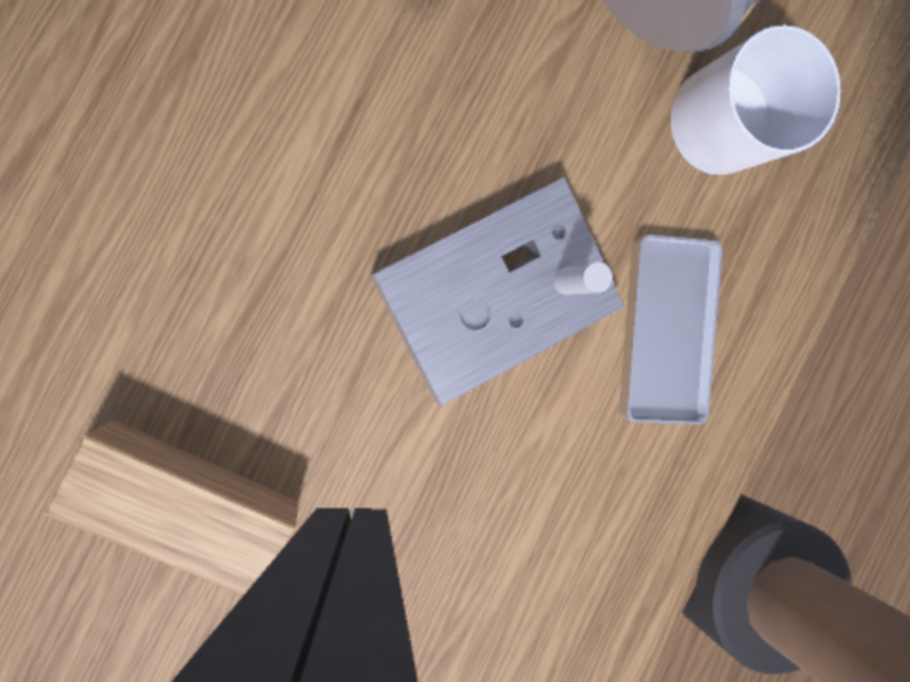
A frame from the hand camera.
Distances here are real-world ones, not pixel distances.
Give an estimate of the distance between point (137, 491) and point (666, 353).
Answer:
28.2 cm
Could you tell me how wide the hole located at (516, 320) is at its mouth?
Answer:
0.8 cm
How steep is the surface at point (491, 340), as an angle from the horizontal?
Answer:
0 deg
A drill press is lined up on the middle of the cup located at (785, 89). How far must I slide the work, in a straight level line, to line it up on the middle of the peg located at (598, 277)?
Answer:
13.5 cm
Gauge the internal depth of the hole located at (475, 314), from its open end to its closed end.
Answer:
0.4 cm
